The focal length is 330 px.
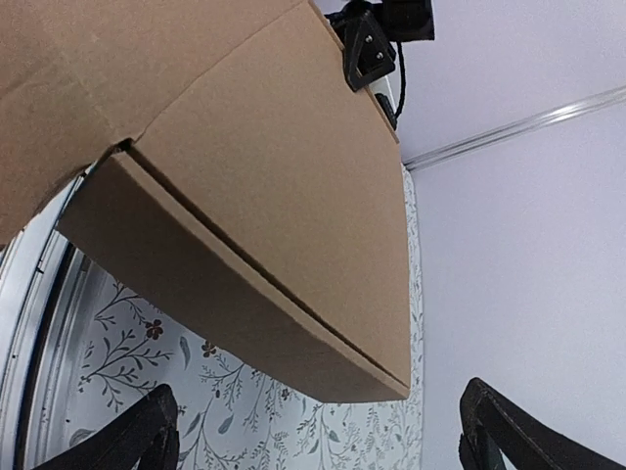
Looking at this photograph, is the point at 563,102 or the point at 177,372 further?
the point at 563,102

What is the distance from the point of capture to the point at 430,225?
894 mm

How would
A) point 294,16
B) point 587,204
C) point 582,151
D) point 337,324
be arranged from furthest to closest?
point 582,151 > point 587,204 > point 294,16 > point 337,324

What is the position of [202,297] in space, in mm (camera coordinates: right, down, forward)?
(-38, 22, 108)

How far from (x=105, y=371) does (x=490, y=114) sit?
0.994m

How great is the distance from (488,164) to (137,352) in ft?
3.078

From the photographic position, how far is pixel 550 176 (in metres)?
0.716

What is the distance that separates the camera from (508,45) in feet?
2.014

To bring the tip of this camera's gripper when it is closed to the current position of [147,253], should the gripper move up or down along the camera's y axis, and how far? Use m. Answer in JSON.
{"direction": "up", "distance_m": 0.047}

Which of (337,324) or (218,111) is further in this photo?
(337,324)

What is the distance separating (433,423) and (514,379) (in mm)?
205

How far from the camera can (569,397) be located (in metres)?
0.484

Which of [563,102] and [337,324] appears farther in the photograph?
[563,102]

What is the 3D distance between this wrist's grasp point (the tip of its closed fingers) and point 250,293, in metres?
0.041

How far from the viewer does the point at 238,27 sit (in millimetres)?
131

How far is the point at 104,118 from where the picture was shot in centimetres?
6.6

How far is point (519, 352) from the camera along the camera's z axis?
600 millimetres

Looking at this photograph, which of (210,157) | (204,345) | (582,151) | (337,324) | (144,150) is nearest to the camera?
(144,150)

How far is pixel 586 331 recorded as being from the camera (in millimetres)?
520

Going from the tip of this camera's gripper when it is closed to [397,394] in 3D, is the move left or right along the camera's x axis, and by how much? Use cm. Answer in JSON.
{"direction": "right", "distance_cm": 4.3}

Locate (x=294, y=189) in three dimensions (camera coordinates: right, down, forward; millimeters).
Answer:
(-8, -18, 135)

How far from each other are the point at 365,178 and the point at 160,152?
0.150 metres

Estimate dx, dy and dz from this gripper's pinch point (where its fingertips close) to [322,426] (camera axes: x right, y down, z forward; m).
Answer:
(0.009, 0.212, 0.313)

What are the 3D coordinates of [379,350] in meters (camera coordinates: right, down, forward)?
(0.031, 0.057, 0.154)

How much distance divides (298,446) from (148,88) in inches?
16.55

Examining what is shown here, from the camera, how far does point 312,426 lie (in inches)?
15.41

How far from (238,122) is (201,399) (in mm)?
277
